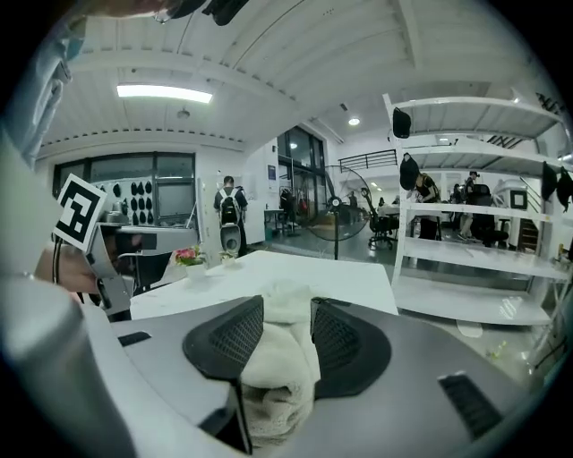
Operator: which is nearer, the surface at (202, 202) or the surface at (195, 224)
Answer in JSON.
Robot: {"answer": "surface at (202, 202)"}
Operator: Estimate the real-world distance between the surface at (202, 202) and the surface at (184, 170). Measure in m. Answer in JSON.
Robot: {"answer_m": 1.21}
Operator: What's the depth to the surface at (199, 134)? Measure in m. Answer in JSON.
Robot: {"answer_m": 2.32}
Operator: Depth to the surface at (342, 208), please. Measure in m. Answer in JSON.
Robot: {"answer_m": 1.33}
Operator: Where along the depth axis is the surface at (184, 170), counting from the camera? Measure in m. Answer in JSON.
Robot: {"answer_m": 2.58}
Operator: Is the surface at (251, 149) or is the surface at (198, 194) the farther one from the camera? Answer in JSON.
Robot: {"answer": "surface at (251, 149)"}
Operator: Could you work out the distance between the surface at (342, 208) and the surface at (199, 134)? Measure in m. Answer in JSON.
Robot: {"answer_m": 3.36}
